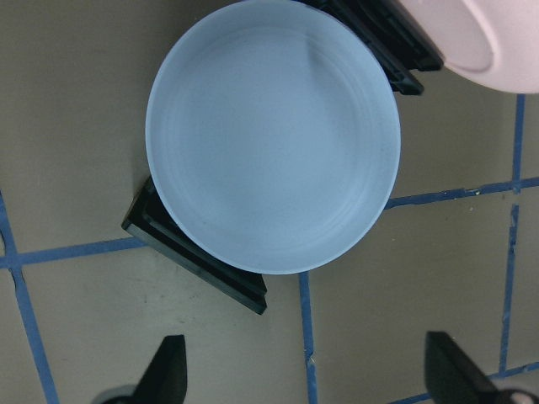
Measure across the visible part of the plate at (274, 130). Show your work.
Real size ≈ 19.5 cm
Edges: (146, 137), (399, 137)
Apparent size = 399 - 146 = 253 px
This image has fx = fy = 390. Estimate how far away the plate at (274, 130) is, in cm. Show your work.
Depth = focal length · real size / apparent size = 390 · 19.5 / 253 = 30.1 cm
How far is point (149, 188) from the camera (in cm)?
30.7
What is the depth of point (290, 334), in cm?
39.1
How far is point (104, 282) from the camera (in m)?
0.334
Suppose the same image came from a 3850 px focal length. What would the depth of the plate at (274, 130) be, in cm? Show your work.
Depth = focal length · real size / apparent size = 3850 · 19.5 / 253 = 296.7 cm
